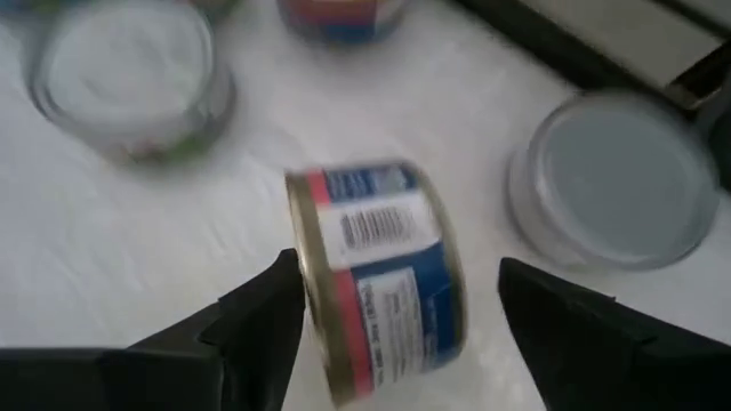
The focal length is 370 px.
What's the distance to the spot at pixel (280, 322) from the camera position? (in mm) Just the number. 84
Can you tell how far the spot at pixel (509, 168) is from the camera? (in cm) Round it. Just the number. 20
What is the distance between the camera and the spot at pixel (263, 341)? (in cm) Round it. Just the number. 8
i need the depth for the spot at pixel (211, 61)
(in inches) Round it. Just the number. 7
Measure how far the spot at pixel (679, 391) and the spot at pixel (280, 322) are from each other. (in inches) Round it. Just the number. 3
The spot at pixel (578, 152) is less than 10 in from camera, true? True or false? True.
